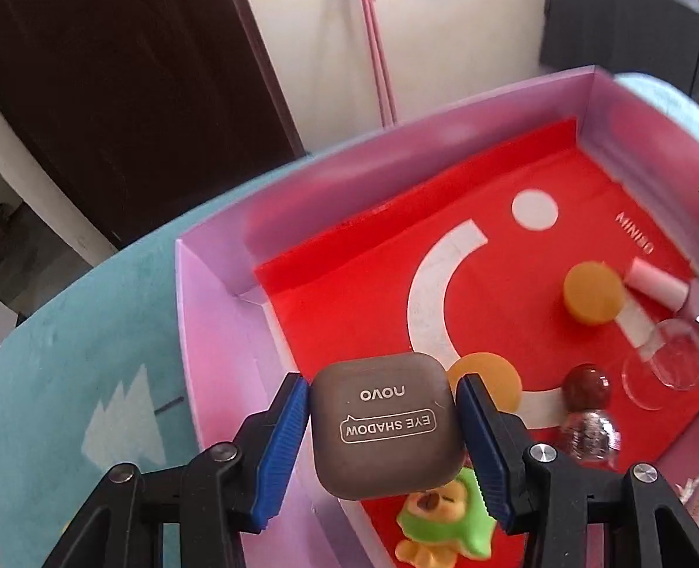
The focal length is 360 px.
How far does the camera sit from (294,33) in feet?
2.891

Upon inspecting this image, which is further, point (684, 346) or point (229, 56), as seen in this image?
point (229, 56)

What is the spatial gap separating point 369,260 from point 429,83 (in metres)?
1.200

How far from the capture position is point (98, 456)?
0.195m

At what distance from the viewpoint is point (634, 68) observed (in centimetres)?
73.0

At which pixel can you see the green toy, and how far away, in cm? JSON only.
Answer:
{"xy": [445, 525], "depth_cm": 10.7}

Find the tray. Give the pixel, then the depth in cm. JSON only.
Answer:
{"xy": [208, 362], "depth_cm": 15.2}

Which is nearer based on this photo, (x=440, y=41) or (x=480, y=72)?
(x=440, y=41)

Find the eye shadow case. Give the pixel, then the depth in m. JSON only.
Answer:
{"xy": [384, 432], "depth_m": 0.095}

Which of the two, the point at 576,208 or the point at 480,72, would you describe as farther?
the point at 480,72

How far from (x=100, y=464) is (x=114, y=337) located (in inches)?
4.03

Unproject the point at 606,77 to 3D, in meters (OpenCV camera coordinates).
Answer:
(0.181, -0.153, 0.179)

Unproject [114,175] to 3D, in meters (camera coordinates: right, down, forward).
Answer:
(-0.704, -0.322, 0.873)

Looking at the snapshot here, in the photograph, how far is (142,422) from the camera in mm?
202

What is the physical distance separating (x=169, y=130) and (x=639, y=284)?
96.9 cm

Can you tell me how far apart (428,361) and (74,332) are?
32.4 centimetres

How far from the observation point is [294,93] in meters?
1.059

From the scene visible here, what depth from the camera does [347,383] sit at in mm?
108

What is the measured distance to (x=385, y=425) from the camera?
0.097 metres

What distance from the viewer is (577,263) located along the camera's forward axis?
0.185m
